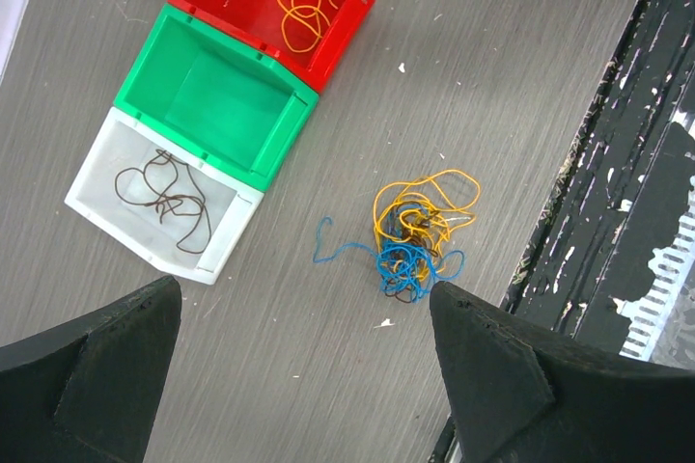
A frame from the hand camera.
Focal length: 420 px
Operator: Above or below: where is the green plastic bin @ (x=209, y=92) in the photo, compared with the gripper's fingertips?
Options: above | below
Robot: above
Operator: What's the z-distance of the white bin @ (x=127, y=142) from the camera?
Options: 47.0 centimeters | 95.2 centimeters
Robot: 47.0 centimeters
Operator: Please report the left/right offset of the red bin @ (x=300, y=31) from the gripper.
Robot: 0.9 centimeters to the left
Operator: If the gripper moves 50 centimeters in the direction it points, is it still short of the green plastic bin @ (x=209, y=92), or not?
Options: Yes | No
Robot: No
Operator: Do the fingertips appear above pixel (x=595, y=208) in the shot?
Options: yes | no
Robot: no
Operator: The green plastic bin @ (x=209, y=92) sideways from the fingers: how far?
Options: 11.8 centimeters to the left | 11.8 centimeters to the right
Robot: 11.8 centimeters to the left
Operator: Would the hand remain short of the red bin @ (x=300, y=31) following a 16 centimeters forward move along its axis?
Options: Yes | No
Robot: Yes
